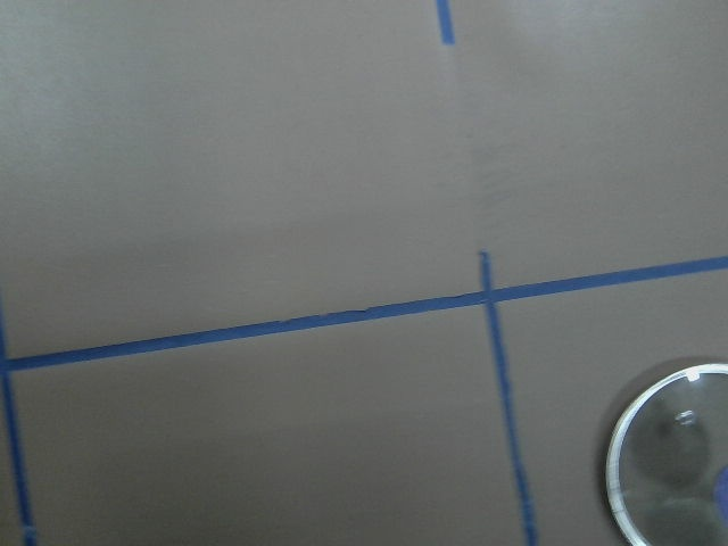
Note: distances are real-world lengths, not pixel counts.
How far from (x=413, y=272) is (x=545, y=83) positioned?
0.607ft

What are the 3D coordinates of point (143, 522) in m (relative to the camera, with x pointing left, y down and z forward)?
(0.178, 0.199, 0.425)

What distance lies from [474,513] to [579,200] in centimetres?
26.2

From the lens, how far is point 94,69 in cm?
43.7

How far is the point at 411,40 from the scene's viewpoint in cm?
42.9

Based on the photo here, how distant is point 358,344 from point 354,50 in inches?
9.38

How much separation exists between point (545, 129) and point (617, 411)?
23.1 cm

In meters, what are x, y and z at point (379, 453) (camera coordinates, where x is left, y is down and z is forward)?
(-0.012, 0.141, 0.422)

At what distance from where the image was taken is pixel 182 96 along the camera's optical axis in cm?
43.4

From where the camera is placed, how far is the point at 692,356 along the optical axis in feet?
1.36

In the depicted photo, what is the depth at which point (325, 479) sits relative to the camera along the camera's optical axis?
0.42 meters

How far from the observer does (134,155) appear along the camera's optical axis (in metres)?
0.43

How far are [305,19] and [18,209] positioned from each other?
283 millimetres

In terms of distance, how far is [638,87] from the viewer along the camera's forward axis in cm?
42.2

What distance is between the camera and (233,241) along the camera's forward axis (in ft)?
1.41

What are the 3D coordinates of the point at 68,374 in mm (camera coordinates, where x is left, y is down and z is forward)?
(241, 80, 431)

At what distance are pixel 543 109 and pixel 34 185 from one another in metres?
0.42

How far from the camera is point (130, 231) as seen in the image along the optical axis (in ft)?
1.42
